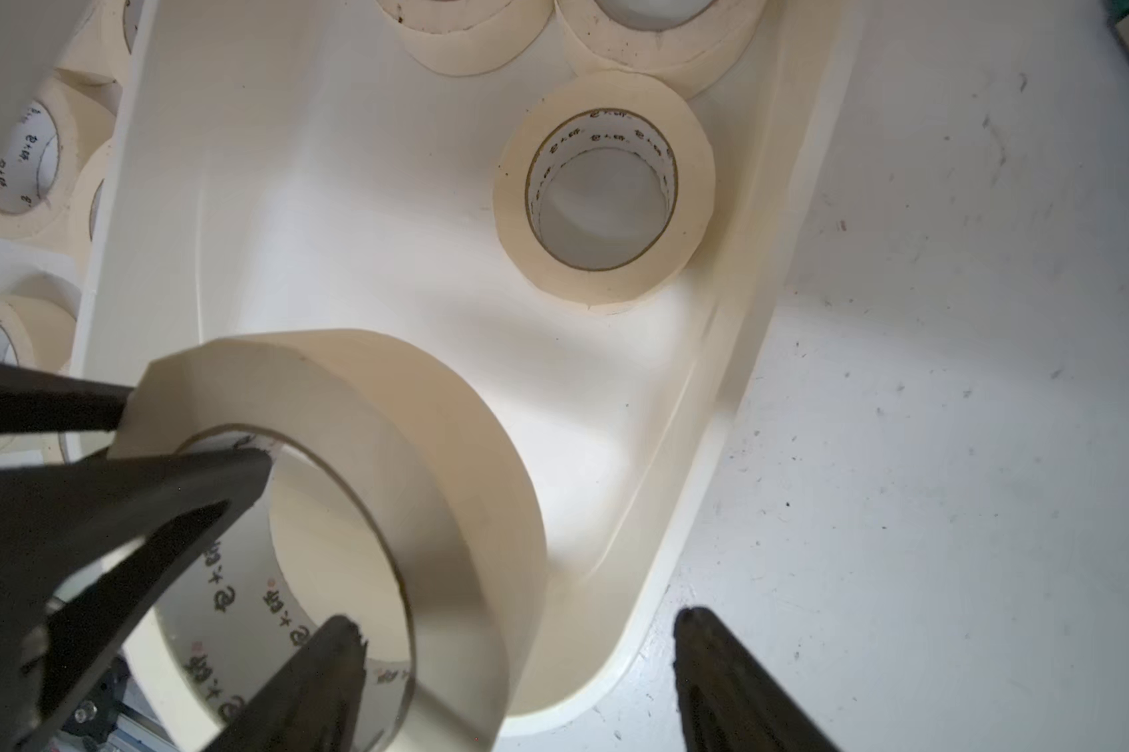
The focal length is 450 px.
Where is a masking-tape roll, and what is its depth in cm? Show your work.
Location: (622, 112)
Edge pixels: (518, 130), (695, 248)
Size in pixels = √((695 - 518)² + (248 - 130)²) = 213 px
Actual size ≈ 11.3 cm
Depth = focal length · actual size / size in pixels = 450 · 11.3 / 213 = 23.9 cm
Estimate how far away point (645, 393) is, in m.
0.270
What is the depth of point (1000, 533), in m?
0.239
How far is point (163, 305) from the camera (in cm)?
29.0
